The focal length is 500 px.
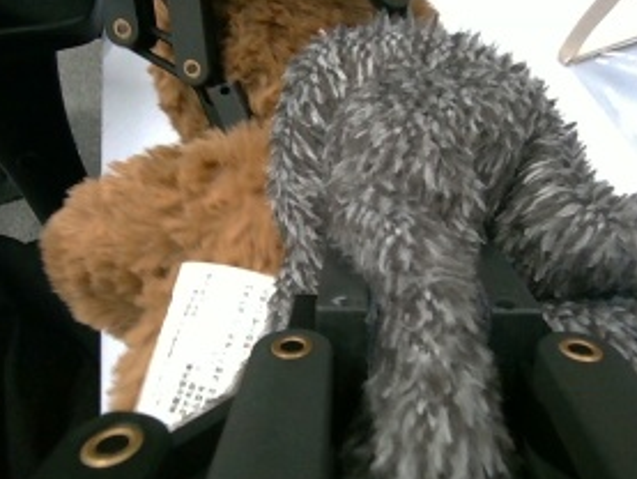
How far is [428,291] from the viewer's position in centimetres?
7.5

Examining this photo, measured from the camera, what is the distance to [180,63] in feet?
0.51

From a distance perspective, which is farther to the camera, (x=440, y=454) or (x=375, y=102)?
(x=375, y=102)

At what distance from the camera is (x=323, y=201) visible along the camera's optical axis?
104 millimetres

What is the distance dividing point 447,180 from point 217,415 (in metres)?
0.05

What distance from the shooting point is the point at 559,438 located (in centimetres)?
6.0

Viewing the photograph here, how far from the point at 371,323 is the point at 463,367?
16 millimetres

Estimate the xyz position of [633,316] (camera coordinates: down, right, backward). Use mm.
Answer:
(14, 58, -88)

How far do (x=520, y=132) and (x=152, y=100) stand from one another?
29.7 cm

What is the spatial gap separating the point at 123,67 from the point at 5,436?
24.8 centimetres

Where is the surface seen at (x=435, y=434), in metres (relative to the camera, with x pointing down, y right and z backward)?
(0.025, 0.015, -0.063)

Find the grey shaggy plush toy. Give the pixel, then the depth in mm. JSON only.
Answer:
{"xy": [421, 240], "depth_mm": 81}

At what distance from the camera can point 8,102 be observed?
42.2 cm

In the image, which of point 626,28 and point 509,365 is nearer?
point 509,365

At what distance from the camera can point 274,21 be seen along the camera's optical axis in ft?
0.61

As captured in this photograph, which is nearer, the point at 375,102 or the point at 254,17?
the point at 375,102

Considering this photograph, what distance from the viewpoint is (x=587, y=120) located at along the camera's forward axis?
280 mm

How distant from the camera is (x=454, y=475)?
60 millimetres
